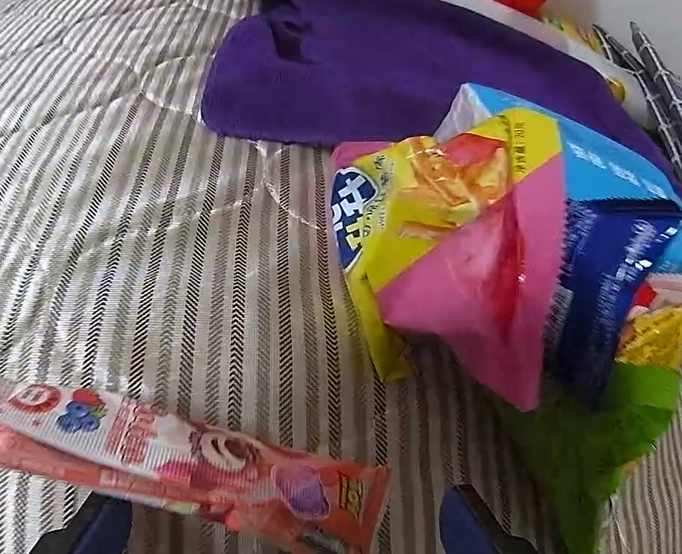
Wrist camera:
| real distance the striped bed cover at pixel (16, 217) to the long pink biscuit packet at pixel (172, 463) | 13.2 centimeters |
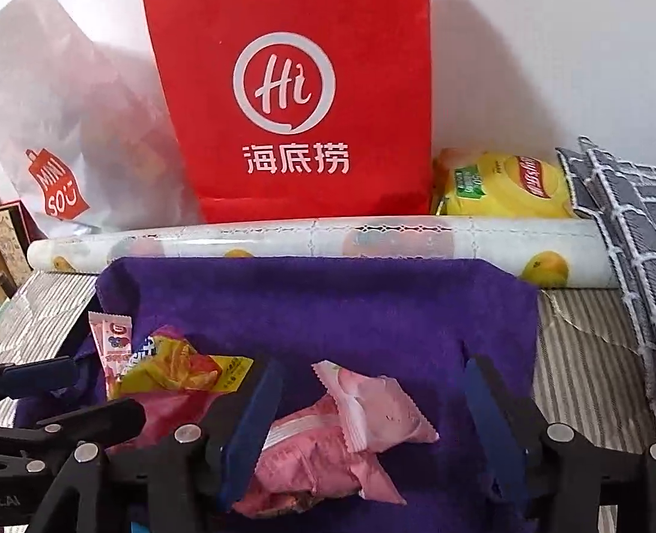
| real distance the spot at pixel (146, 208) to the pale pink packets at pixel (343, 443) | 31.2 centimeters |
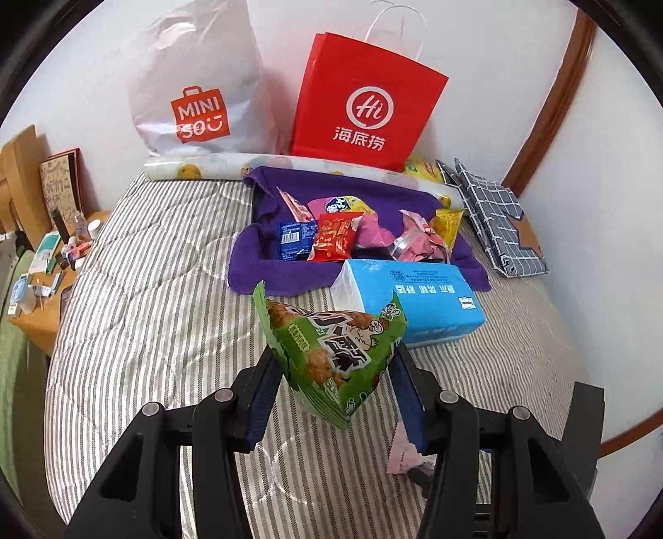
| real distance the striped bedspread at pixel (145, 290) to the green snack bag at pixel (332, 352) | 23.9 centimeters |
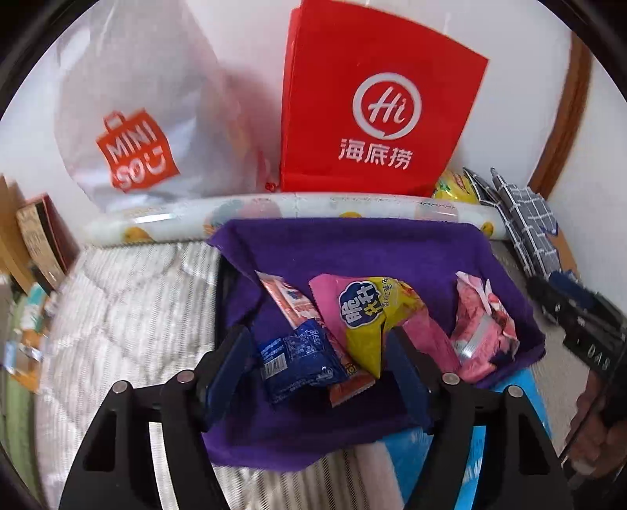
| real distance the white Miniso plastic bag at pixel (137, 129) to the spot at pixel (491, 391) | 31.7 centimeters |
